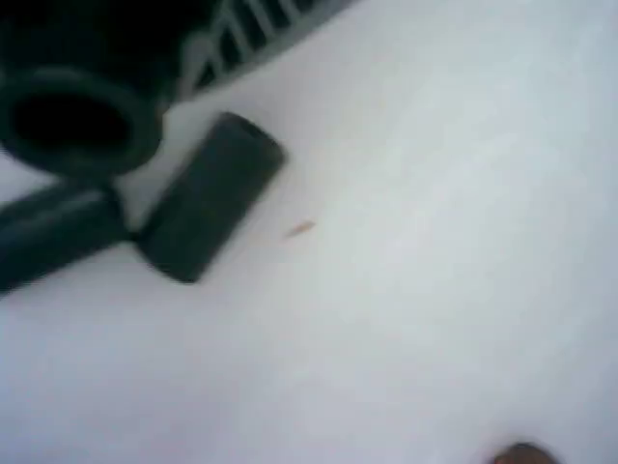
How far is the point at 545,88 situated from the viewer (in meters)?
0.259

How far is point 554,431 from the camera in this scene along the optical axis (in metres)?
0.198

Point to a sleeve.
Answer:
(80, 118)

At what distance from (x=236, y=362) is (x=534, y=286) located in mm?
156

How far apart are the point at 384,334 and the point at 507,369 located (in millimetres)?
60

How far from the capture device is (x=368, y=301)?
223 millimetres

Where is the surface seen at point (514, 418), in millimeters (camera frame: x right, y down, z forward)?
(89, 85, 200)

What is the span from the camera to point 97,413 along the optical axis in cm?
20.2

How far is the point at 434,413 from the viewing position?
0.661 feet

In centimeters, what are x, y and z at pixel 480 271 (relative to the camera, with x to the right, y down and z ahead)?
(8.5, 2.0, 23.0)

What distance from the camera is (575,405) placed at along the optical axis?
0.203 meters

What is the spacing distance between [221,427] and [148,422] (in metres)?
0.034

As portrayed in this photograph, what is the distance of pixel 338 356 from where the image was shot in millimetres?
212

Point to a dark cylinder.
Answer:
(53, 237)

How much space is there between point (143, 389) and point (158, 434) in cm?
2.2

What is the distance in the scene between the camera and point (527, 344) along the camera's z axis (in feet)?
0.703
